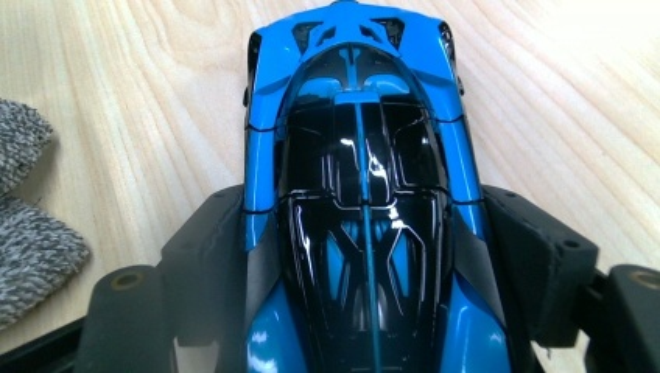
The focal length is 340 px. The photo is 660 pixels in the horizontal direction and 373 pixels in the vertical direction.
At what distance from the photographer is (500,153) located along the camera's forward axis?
11.9 centimetres

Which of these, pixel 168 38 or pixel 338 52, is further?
pixel 168 38

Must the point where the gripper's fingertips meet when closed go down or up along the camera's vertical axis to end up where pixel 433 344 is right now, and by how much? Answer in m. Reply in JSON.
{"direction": "down", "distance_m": 0.024}

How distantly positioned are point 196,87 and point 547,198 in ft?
0.44

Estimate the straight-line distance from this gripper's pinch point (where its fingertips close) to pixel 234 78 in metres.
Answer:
0.07

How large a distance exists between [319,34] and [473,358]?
8.5cm

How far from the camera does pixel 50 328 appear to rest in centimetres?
9.7

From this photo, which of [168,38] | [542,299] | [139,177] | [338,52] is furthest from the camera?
[168,38]

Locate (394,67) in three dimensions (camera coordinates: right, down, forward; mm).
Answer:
(17, -30, 87)

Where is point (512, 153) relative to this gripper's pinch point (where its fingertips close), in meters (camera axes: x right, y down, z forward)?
(0.056, -0.018, 0.006)

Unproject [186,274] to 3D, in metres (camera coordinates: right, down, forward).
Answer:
(-0.027, 0.016, 0.063)

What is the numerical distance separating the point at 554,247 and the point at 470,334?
2.3cm

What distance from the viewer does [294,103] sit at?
8.3 cm

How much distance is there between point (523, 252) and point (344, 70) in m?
0.06

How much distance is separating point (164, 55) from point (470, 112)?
12.5cm

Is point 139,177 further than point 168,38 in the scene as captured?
No

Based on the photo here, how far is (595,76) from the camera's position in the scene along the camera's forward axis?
13.2cm

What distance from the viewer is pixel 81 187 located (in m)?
0.12

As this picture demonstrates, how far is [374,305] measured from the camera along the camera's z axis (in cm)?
6.5

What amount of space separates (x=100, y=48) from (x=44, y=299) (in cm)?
10.2

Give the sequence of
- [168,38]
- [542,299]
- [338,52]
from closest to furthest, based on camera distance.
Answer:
[542,299] < [338,52] < [168,38]

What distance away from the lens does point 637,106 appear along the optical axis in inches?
4.96

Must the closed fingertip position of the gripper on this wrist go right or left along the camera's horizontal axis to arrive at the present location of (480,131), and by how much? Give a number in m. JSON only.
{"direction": "right", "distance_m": 0.046}

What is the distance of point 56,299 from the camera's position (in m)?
0.10

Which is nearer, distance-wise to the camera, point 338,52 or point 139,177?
point 338,52

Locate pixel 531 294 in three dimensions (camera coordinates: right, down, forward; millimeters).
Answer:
(41, 22, 69)

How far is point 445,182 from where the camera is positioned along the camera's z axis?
7.7 centimetres
